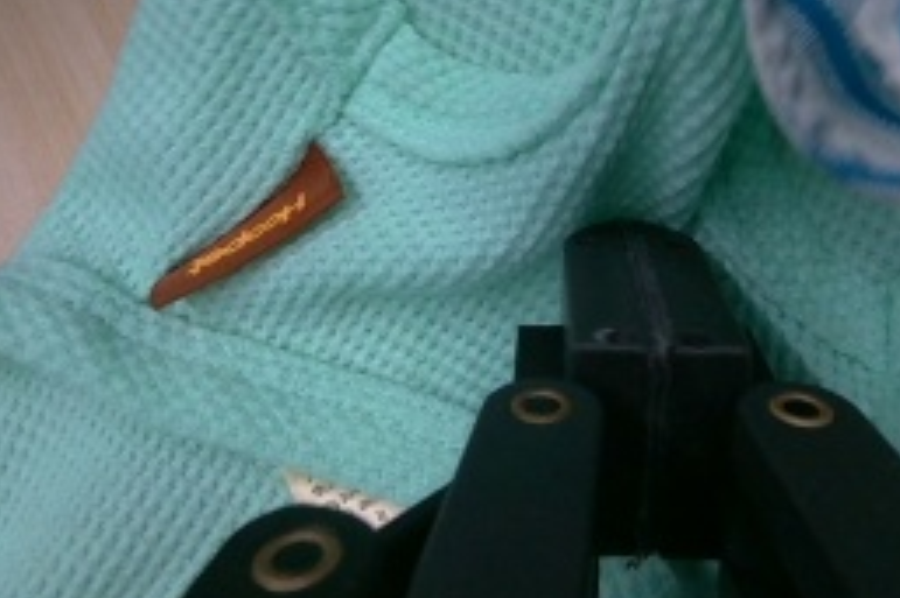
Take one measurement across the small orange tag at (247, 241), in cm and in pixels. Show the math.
Physical size ≈ 3.3 cm
Edges: (186, 296), (336, 165)
Size in the image = √((336 − 186)² + (296 − 165)²) = 199 px
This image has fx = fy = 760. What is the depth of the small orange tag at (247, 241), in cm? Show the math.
Distance from the camera = focal length × physical size ÷ size in the image = 760 × 3.3 ÷ 199 = 12.6 cm
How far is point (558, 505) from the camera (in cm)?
5.5
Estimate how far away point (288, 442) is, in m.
0.115
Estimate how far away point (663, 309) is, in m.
0.077
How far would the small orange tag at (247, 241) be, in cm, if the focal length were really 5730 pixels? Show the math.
Distance from the camera = focal length × physical size ÷ size in the image = 5730 × 3.3 ÷ 199 = 95.0 cm
